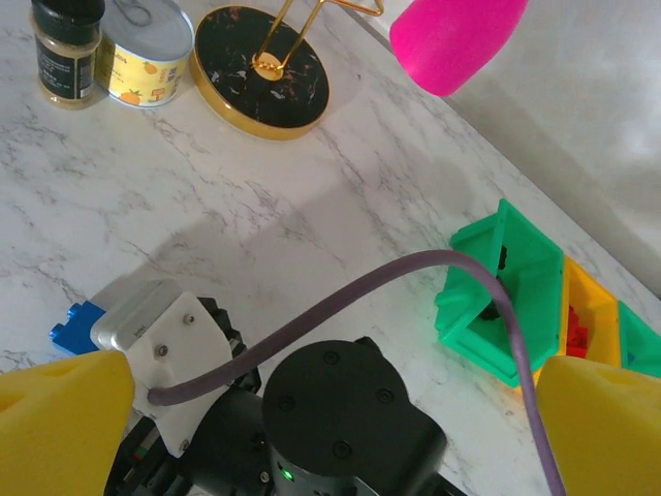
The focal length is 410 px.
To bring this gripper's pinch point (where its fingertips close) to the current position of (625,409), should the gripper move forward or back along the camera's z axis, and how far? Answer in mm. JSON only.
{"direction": "back", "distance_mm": 25}

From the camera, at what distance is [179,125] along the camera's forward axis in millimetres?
376

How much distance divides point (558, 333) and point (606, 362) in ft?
0.396

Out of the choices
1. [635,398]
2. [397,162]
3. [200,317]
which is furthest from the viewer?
[397,162]

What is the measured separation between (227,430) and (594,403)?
0.605 ft

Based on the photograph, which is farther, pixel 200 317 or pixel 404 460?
pixel 200 317

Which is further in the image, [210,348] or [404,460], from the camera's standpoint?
[210,348]

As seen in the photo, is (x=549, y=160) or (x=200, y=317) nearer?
(x=200, y=317)

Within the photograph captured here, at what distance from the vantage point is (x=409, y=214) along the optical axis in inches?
19.67

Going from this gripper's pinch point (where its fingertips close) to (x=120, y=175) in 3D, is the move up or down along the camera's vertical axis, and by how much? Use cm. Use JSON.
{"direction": "up", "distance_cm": 8.9}

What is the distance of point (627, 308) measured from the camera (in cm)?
54.9

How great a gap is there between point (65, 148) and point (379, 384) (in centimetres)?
30.9

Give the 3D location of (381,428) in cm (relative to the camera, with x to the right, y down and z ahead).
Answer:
(1.9, 6.6, 14.5)

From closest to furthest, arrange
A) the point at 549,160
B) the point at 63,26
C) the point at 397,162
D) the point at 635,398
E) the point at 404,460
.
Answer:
the point at 635,398 → the point at 404,460 → the point at 63,26 → the point at 397,162 → the point at 549,160

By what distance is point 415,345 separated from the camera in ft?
1.441

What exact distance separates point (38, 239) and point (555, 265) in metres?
0.534

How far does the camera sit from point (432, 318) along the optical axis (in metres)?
0.465

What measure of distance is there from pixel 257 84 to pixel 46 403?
39.7cm

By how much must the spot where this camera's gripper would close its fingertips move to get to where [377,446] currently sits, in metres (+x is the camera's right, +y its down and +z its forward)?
(0.016, 0.040, 0.045)

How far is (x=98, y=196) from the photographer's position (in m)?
0.320

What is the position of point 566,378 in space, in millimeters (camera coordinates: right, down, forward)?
(51, 29, 86)

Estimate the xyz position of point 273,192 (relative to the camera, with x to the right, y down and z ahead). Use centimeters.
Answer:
(-5.6, -5.4, 40.6)

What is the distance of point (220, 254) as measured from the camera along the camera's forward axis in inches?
14.06

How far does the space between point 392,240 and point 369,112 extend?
175mm

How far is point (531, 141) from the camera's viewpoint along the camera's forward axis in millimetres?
648

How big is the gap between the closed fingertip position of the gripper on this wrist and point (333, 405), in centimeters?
6.4

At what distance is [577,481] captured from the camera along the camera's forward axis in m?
0.083
